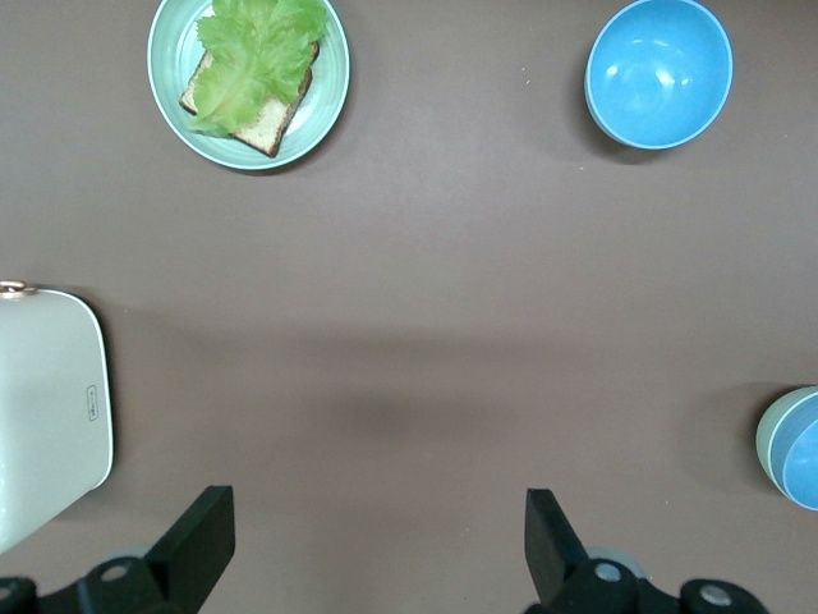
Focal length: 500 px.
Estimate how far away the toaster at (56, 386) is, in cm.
50.2
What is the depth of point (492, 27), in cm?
49.3
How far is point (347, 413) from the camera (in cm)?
55.8
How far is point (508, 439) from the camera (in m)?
0.560
